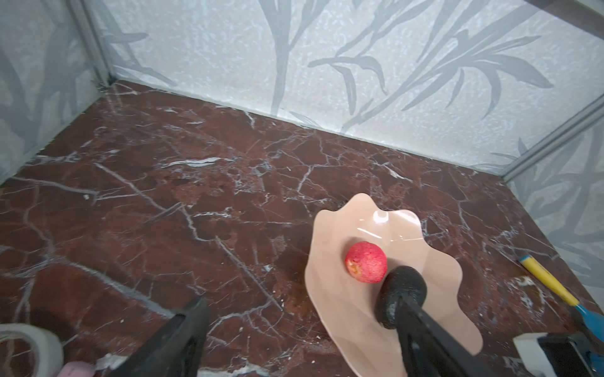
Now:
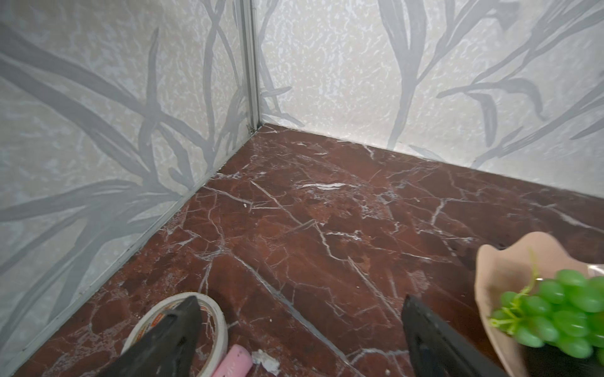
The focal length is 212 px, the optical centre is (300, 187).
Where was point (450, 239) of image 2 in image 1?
[310, 202]
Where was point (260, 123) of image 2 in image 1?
[112, 79]
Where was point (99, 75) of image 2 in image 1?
out of view
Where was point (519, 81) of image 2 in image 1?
[369, 59]
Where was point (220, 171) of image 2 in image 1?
[43, 152]
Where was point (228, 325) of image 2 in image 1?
[64, 343]
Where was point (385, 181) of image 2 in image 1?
[262, 152]
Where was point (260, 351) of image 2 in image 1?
[107, 355]
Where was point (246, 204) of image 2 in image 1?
[88, 196]
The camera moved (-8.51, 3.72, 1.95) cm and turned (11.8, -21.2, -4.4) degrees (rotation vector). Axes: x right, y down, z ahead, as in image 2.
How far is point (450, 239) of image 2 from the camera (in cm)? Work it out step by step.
In image 1: (310, 202)
Lens distortion: small
Without the rotation = (310, 202) rotated by (-11.8, 21.2, 4.4) degrees = (393, 255)
Shift in x = 393 - 450 = -57 px
Pixels from centre = 393 - 300 = 93 px
Depth = (focal length * move right - pixels from centre * move ahead) / shift = (212 * (-8.51) - 93 * 1.95) / (-57) = (-1804.12 - 181.35) / (-57) = -1985.47 / (-57) = 34.8 cm
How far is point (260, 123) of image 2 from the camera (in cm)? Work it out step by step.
In image 1: (112, 79)
Lens distortion: small, but non-square pixels can throw off triangulation
Estimated depth: about 63.1 cm
